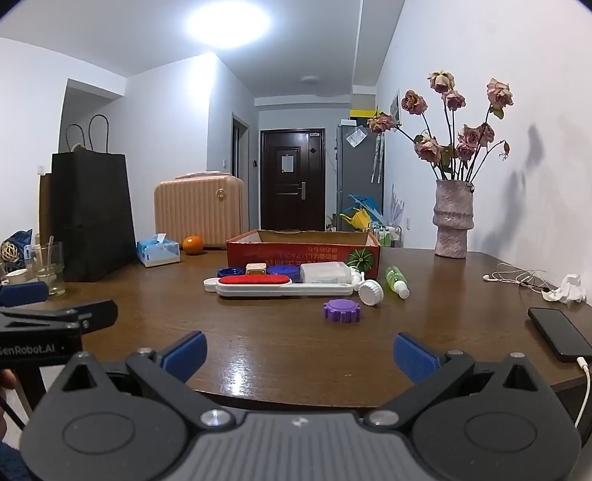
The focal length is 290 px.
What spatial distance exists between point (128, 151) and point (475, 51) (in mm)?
3702

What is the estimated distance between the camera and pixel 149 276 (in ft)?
1.987

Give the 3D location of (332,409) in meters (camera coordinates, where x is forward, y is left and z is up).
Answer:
(0.212, -0.031, -0.143)

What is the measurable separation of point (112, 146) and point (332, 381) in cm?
408.4

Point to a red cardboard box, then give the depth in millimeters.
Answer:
(301,254), 602 millimeters

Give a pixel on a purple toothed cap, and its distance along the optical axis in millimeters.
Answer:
[342,310], 385 millimeters

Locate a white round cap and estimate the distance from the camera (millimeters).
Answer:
(371,292), 427 millimeters

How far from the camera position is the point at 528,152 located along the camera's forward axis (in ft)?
1.995

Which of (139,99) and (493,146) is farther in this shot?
(139,99)

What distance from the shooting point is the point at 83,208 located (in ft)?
1.745

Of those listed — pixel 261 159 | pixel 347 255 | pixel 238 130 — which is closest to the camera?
pixel 347 255

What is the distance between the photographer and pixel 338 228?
358.7cm

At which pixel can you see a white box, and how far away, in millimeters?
(326, 272), 512 millimeters

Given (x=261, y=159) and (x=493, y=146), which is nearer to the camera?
(x=493, y=146)

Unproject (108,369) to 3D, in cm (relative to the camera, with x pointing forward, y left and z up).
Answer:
(7.4, 6.3, -4.1)

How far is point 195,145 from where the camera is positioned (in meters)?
3.032

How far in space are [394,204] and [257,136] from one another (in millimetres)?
3236

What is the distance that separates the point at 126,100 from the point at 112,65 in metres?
0.578

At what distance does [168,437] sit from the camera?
46 millimetres

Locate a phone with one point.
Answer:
(560,333)

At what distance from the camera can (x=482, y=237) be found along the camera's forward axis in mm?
935

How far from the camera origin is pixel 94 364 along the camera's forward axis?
6.9cm

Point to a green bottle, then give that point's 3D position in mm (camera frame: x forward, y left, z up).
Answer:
[397,281], at (482, -179, -71)
